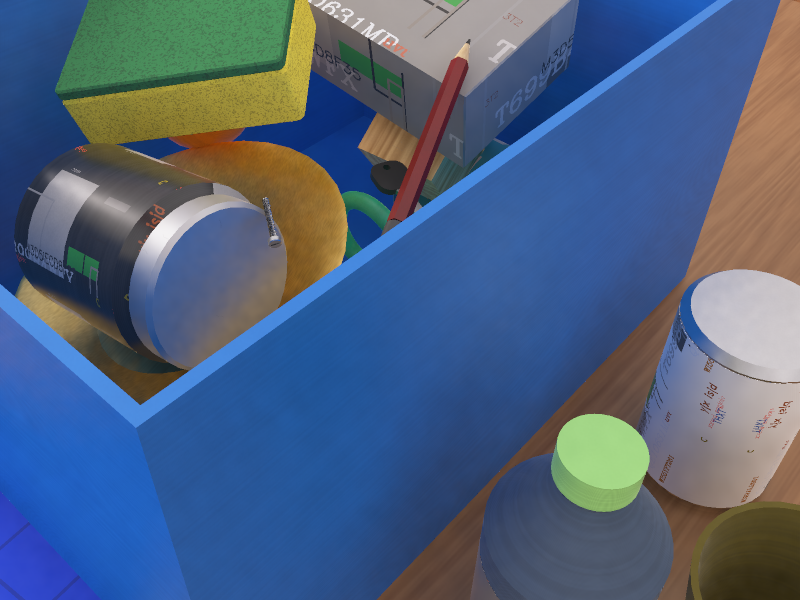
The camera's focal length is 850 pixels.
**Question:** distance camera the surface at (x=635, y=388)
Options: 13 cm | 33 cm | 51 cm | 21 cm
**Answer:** 51 cm

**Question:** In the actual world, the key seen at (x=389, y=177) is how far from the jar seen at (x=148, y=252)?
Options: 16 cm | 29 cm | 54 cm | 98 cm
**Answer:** 16 cm

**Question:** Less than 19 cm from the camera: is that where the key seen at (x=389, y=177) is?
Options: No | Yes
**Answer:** No

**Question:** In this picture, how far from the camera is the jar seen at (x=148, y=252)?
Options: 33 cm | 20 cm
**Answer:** 33 cm

